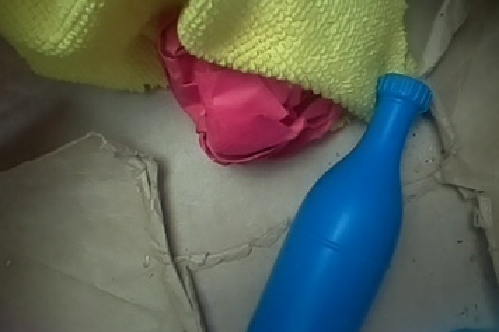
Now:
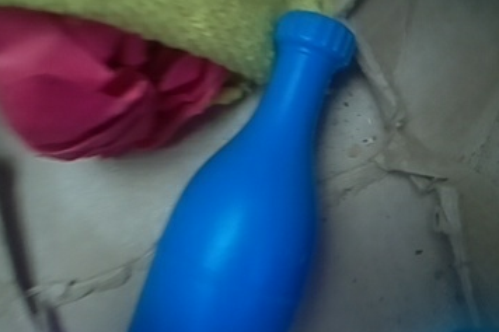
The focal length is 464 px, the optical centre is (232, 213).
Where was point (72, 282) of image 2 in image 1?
[207, 253]
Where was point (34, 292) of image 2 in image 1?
[178, 260]
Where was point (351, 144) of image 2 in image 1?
[416, 163]
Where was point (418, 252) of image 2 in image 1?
[459, 242]
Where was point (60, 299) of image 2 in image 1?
[199, 266]
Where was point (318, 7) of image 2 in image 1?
[405, 69]
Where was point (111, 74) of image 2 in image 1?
[286, 113]
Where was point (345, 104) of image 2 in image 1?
[413, 134]
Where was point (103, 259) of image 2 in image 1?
[232, 237]
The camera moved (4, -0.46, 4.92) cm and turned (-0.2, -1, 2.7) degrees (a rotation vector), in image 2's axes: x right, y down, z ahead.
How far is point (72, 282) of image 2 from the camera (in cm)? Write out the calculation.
Match in image 1: (207, 253)
Lens distortion: small
Corrected for the turn = (207, 253) rotated by (0.2, 1, -2.7) degrees = (217, 252)
Shift in x = 217 - 72 = 145 px
Pixels from centre = 217 - 232 = -15 px
Depth = (focal length * move right - pixels from centre * move ahead) / shift = (464 * 4 - (-15) * 4.92) / 145 = (1856 - (-73.8)) / 145 = 1929.8 / 145 = 13.3 cm
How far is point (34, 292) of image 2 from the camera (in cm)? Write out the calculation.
Match in image 1: (178, 260)
Lens distortion: small
Corrected for the turn = (178, 260) rotated by (0.2, 1, -2.7) degrees = (188, 261)
Shift in x = 188 - 34 = 154 px
Pixels from centre = 188 - 232 = -44 px
Depth = (focal length * move right - pixels from centre * move ahead) / shift = (464 * 4 - (-44) * 4.92) / 154 = (1856 - (-216.48)) / 154 = 2072.48 / 154 = 13.5 cm
